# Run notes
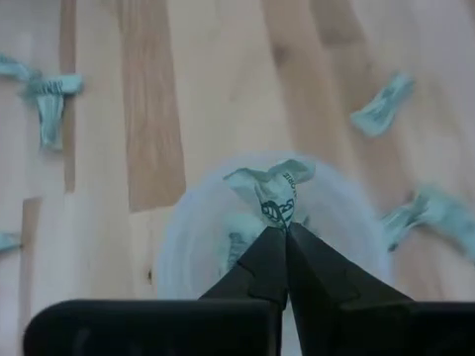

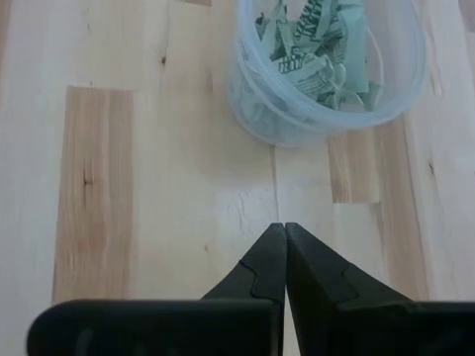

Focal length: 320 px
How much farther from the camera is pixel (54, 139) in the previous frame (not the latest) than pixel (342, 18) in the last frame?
11.0 cm.
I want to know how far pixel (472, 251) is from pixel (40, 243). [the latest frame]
Around 32.0 cm.
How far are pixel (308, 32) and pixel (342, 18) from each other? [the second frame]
Around 1.9 cm.
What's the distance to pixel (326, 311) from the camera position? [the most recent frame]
Around 6.2 cm.
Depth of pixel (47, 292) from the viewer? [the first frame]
Around 24.2 cm.
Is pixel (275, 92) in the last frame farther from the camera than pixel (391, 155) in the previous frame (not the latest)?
No.
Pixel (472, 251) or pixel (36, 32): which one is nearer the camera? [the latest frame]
Pixel (36, 32).
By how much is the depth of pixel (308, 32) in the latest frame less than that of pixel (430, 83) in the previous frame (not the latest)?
8.7 cm.
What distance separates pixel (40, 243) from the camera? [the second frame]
Around 17.9 cm.
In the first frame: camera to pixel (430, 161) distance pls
Around 23.5 cm.
